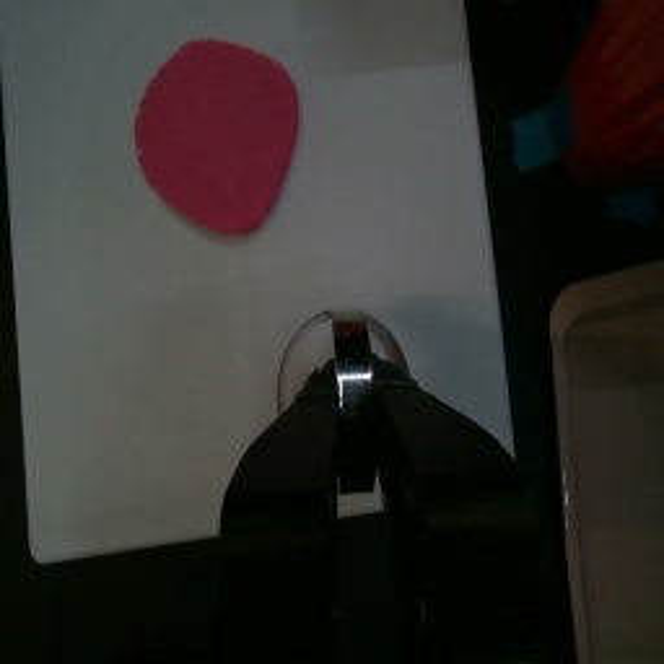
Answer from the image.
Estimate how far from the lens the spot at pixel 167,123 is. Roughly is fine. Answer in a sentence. It's 0.23 m away.
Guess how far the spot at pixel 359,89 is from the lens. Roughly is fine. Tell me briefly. Roughly 0.23 m from the viewpoint.
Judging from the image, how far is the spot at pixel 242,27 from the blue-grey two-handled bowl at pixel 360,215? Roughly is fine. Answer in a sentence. I can't see the blue-grey two-handled bowl here.
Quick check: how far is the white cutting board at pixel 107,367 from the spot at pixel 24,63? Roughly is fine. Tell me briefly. approx 0.14 m
